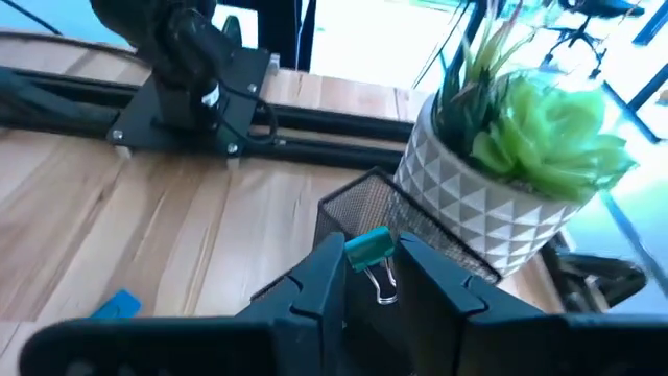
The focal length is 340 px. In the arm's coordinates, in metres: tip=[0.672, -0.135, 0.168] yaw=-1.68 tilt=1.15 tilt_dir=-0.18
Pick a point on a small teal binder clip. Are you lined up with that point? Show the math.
Small teal binder clip: pixel (367, 245)
Going straight down, the gripper lands at: (374, 247)
Gap right in the image ≈ -0.003 m
Gap up in the image ≈ -0.001 m
Image right, in the arm's axes = (cos(yaw), sin(yaw)) = (cos(-1.68), sin(-1.68)) = (-0.109, -0.994)
Image up, in the arm's axes = (-sin(yaw), cos(yaw)) = (0.994, -0.109)
Move = gap right × image right + gap up × image up = -0.003 × (-0.109, -0.994) + (-0.001) × (0.994, -0.109) = (-0.001, 0.003) m
Target = tip + move = (0.672, -0.135) + (-0.001, 0.003) = (0.671, -0.132) m
Distance to move = √((-0.001)² + 0.003²) = 0.003 m
Lined up (within 0.02 m)? 0.003 < 0.02, so yes
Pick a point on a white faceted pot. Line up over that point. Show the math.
White faceted pot: pixel (501, 198)
Going straight down, the gripper lands at: (374, 247)
Gap right in the image ≈ 0.091 m
Gap up in the image ≈ 0.074 m
Image right, in the arm's axes = (cos(yaw), sin(yaw)) = (cos(-1.68), sin(-1.68)) = (-0.109, -0.994)
Image up, in the arm's axes = (-sin(yaw), cos(yaw)) = (0.994, -0.109)
Move = gap right × image right + gap up × image up = 0.091 × (-0.109, -0.994) + 0.074 × (0.994, -0.109) = (0.064, -0.099) m
Target = tip + move = (0.672, -0.135) + (0.064, -0.099) = (0.736, -0.234) m
Distance to move = √(0.064² + (-0.099)²) = 0.118 m
Lined up already (within 0.02 m)? 0.118 ≥ 0.02, so no
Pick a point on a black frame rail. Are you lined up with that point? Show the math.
Black frame rail: pixel (324, 153)
Going straight down, the gripper lands at: (374, 247)
Gap right in the image ≈ -0.007 m
Gap up in the image ≈ 0.212 m
Image right, in the arm's axes = (cos(yaw), sin(yaw)) = (cos(-1.68), sin(-1.68)) = (-0.109, -0.994)
Image up, in the arm's axes = (-sin(yaw), cos(yaw)) = (0.994, -0.109)
Move = gap right × image right + gap up × image up = -0.007 × (-0.109, -0.994) + 0.212 × (0.994, -0.109) = (0.211, -0.016) m
Target = tip + move = (0.672, -0.135) + (0.211, -0.016) = (0.883, -0.151) m
Distance to move = √(0.211² + (-0.016)²) = 0.212 m
Lined up (within 0.02 m)? 0.212 ≥ 0.02, so no
